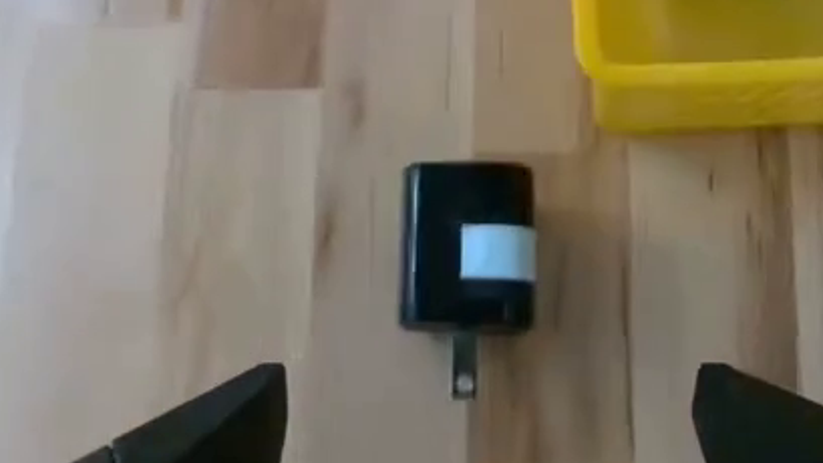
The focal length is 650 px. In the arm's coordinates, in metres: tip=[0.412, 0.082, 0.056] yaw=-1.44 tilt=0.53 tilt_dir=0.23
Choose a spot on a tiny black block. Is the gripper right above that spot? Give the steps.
Tiny black block: at (469, 274)
Spot straight below the gripper: (500, 401)
Gap right in the picture ≈ -0.007 m
Gap up in the picture ≈ 0.029 m
Picture right, in the arm's axes = (cos(yaw), sin(yaw)) = (cos(-1.44), sin(-1.44)) = (0.130, -0.991)
Picture up, in the arm's axes = (-sin(yaw), cos(yaw)) = (0.991, 0.130)
Move = gap right × picture right + gap up × picture up = -0.007 × (0.130, -0.991) + 0.029 × (0.991, 0.130) = (0.028, 0.011) m
New position = tip + move = (0.412, 0.082) + (0.028, 0.011) = (0.440, 0.093) m
Length of the move = √(0.028² + 0.011²) = 0.030 m
Lined up (within 0.02 m)? 0.030 ≥ 0.02, so no
